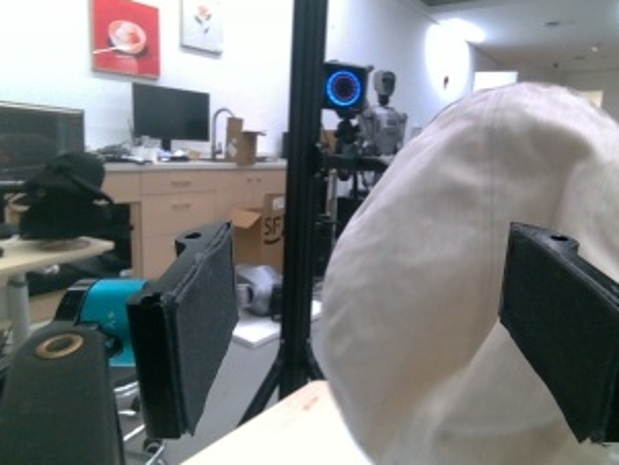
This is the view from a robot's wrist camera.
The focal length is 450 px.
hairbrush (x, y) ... Not in view.
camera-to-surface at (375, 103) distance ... 374 centimeters.
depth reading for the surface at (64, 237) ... 150 centimeters.
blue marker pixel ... No blue marker in view.
